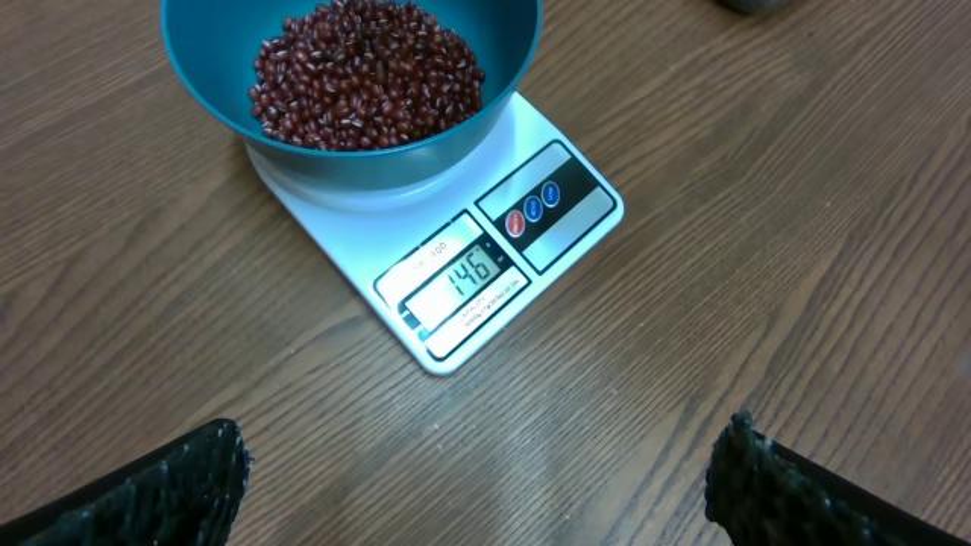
Compute the x-y correction (end-effector frame, no approach) needed to point the gripper at the blue bowl located at 214,29. No need to be exact. Reply in plain English.
Approximately 5in left and 3in up.
Hey, is the display located at 471,272 within 10in of your fingertips right now? Reply YES or NO.
YES
How far is the white scale located at 452,244 from the end effector fingertips? No need to be exact. Reply in plain English.
The white scale located at 452,244 is 7in away.
Is the gripper going to be short of the blue bowl located at 214,29 even after moving 10in in the direction it points? Reply YES or NO.
NO
